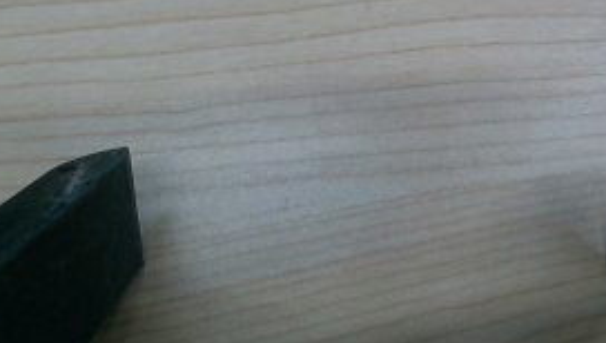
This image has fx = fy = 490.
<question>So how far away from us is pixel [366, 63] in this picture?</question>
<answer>11.7 cm.</answer>
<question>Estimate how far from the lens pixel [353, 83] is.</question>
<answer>11.6 cm.</answer>
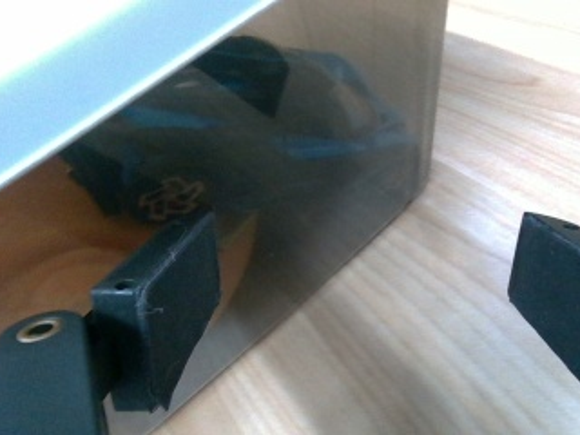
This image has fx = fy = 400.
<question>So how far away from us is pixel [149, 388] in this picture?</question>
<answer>7.0 cm.</answer>
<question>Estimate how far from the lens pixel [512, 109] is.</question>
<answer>19.0 cm.</answer>
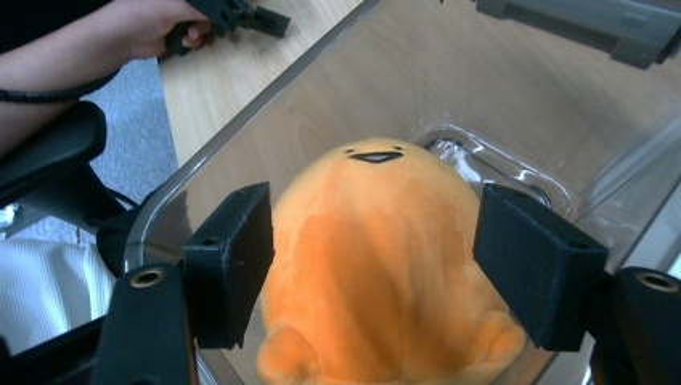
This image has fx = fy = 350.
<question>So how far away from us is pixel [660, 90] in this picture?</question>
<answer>26.1 cm.</answer>
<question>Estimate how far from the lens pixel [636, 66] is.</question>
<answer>16.2 cm.</answer>
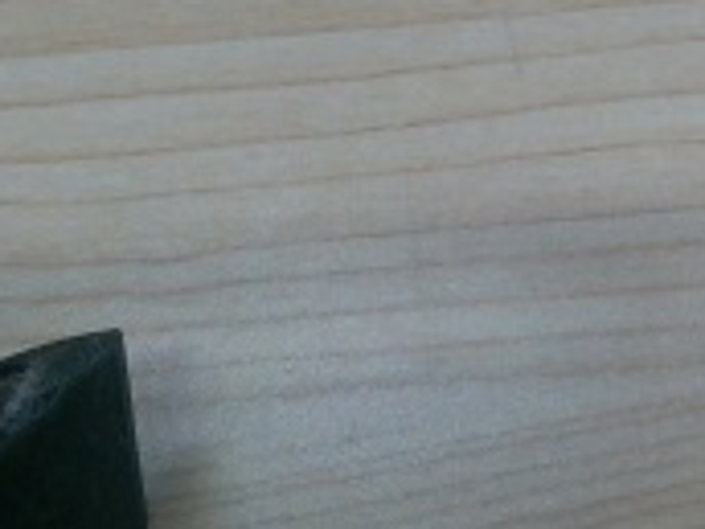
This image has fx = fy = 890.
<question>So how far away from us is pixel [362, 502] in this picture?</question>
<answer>10.1 cm.</answer>
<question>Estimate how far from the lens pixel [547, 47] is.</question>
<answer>12.8 cm.</answer>
